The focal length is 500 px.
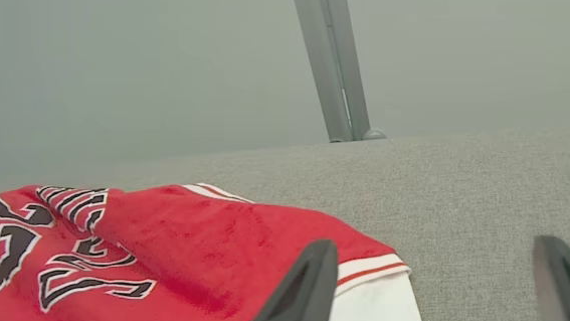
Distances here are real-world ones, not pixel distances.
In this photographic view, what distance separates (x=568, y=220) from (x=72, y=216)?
12.61 inches

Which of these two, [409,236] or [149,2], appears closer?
[409,236]

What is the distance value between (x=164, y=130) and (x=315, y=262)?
84.5cm

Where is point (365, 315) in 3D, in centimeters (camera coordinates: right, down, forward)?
(3.9, 7.9, 24.5)

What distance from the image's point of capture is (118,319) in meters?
0.282

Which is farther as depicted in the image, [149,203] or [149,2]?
[149,2]

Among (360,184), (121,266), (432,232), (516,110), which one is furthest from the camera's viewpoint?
(516,110)

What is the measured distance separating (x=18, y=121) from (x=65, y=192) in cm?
67.3

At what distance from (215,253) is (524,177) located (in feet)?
0.720

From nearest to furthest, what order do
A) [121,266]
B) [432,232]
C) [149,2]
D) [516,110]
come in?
[432,232]
[121,266]
[516,110]
[149,2]

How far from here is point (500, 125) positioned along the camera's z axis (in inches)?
29.69

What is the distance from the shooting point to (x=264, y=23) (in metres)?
0.790

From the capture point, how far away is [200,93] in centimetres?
86.8

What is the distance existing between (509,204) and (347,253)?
0.120m

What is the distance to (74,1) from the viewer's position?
86.2 cm

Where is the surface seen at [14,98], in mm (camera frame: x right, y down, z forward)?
(-440, -99, 972)

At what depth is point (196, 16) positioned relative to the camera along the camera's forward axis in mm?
817

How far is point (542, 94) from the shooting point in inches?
28.11

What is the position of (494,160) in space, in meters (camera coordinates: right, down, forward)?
(0.166, -0.002, 0.377)

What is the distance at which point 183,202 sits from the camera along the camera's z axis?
0.326 metres

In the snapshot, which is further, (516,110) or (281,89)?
(281,89)

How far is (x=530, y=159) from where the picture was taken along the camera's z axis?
0.363 m

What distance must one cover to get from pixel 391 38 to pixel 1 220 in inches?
22.06
